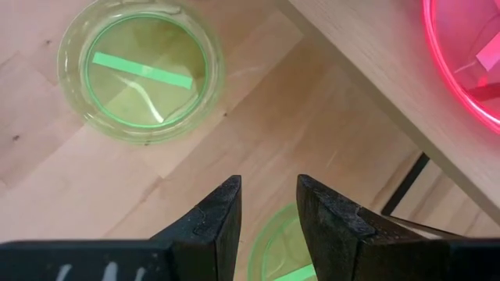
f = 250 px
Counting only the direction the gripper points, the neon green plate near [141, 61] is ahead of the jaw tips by 0.18 metres.
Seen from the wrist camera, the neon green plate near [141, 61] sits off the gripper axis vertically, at 0.05 metres up.
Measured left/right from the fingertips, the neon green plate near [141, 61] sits 0.13 metres to the left.
